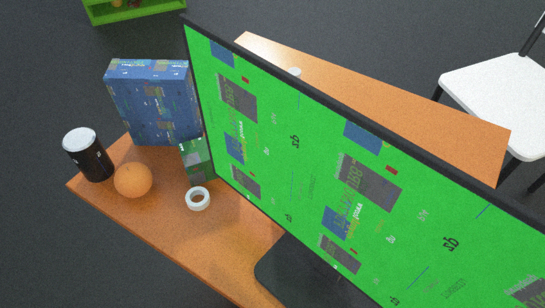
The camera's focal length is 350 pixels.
[request] Assess if the monitor at (356, 197) is at a larger distance from the camera than the box at (155, 100). Write 1 for yes and 0 for no.
[reply] 0
[request] How far is point (337, 215) from the box at (155, 100)?
[reply] about 18.7 inches
[request] Distance of the can at (89, 154) from camera < 50 inches? Write 1 for yes and 0 for no.
[reply] 1
[request] What's the z-distance of point (506, 272) from the camera?
[reply] about 12.7 inches
